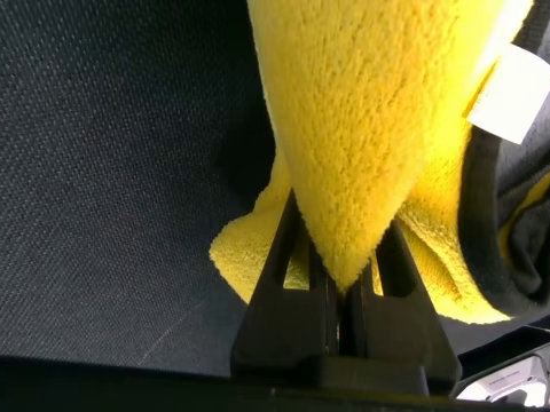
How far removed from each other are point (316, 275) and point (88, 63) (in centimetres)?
8.4

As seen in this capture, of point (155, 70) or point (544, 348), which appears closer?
point (155, 70)

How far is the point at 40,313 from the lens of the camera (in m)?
0.142

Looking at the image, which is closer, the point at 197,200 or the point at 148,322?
the point at 197,200

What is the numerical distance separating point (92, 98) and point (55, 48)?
0.015 metres

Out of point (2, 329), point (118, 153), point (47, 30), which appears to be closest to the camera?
point (47, 30)

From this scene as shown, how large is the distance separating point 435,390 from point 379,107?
0.198 feet

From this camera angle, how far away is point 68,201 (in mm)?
122

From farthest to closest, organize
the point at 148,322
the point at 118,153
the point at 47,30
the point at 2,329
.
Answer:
the point at 148,322 → the point at 2,329 → the point at 118,153 → the point at 47,30

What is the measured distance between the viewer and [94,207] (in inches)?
4.94

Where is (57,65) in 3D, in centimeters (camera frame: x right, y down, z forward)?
(-5.7, -3.7, 10.0)

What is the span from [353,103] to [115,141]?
7.6 cm

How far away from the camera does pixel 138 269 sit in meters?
0.146

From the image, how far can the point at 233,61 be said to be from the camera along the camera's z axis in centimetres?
11.6

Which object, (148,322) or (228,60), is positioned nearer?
(228,60)

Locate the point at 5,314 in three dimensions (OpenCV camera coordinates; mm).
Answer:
(-97, 39, 137)

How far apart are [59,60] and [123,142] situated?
0.028m

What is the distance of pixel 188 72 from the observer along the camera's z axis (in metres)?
0.114

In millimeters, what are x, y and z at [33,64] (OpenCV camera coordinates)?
(-62, -37, 98)

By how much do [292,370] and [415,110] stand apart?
60 millimetres

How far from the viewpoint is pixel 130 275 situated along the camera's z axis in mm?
146

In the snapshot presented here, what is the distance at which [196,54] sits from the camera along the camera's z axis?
0.112m

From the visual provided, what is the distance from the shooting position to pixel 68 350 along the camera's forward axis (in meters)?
0.158
